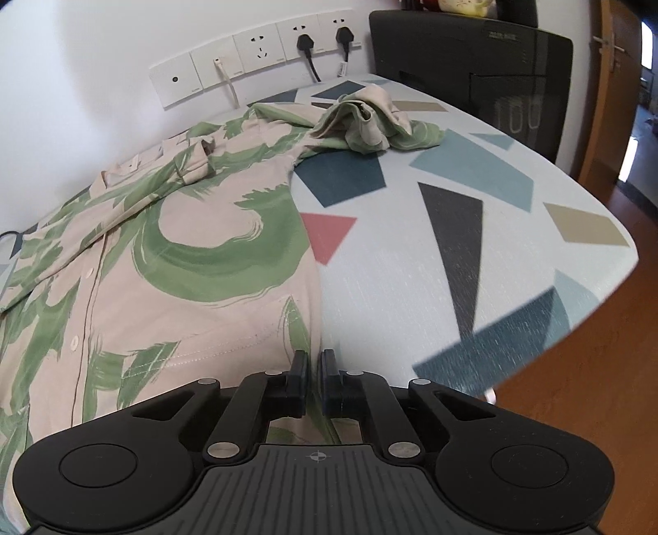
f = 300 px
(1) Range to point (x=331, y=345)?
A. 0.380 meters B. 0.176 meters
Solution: B. 0.176 meters
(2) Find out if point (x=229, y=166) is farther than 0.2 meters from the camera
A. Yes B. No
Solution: A. Yes
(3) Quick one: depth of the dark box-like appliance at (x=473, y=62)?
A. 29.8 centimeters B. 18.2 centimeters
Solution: A. 29.8 centimeters
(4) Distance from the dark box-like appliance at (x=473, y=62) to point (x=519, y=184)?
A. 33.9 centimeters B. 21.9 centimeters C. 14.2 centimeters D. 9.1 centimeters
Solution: B. 21.9 centimeters
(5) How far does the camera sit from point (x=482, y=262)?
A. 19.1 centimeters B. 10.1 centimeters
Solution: A. 19.1 centimeters
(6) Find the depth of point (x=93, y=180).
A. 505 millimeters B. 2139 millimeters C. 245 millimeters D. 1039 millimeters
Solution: A. 505 millimeters
